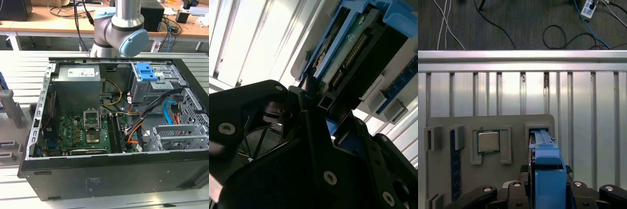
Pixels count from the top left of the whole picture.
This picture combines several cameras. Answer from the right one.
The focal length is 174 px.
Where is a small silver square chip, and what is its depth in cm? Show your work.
Location: (488, 141)
Edges: (478, 141), (499, 141)
Size in the image = 499 - 478 = 21 px
True size ~ 3.2 cm
Distance from the camera = focal length * true size / size in the image = 174 * 3.2 / 21 = 26.5 cm
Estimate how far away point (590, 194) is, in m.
0.110
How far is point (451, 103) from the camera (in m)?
0.294
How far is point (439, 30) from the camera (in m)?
1.141
